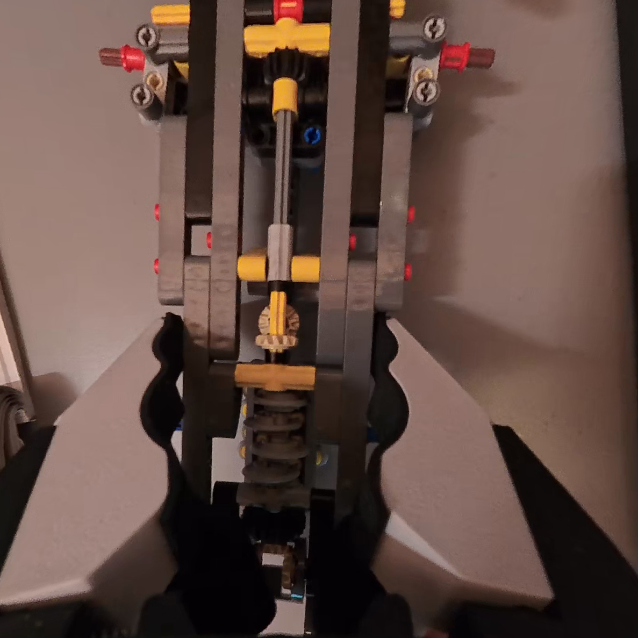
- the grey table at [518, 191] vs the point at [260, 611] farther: the grey table at [518, 191]
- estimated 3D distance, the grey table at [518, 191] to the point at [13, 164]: 20.1 centimetres
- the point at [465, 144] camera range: 17.3 centimetres
